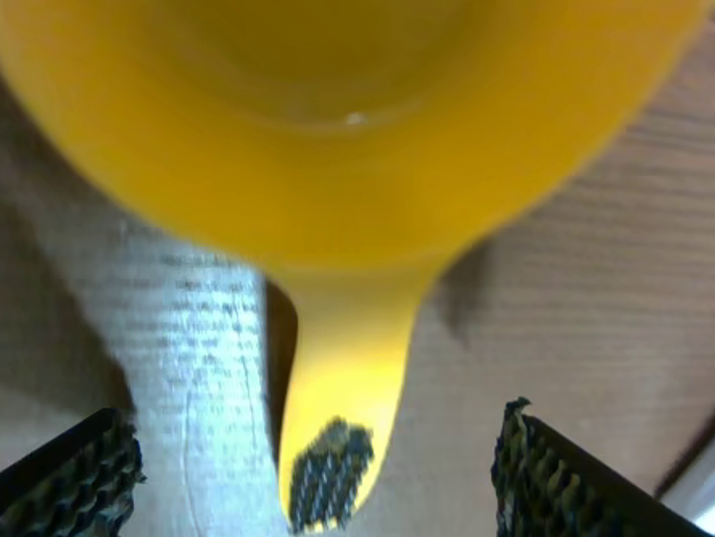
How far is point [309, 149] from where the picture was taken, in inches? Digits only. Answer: 2.9
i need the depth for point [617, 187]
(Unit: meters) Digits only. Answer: 0.104
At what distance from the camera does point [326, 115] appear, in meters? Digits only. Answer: 0.074
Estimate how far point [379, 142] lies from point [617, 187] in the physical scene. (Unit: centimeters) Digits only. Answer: 5.6
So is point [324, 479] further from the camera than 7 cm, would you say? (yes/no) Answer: yes
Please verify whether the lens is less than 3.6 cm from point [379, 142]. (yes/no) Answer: no
